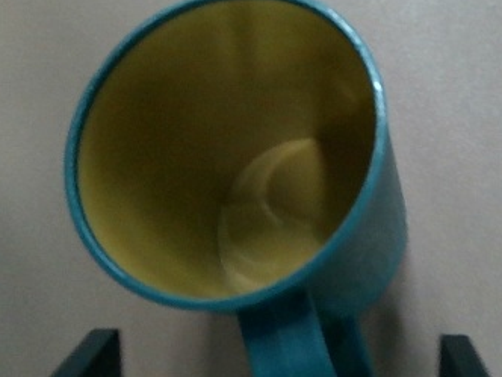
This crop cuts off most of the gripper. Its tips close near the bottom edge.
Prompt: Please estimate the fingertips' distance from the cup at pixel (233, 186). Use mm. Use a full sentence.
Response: The gap between the jaw tips and the cup at pixel (233, 186) is about 85 mm.

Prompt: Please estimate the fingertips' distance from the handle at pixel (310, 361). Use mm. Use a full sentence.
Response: The gap between the jaw tips and the handle at pixel (310, 361) is about 48 mm.

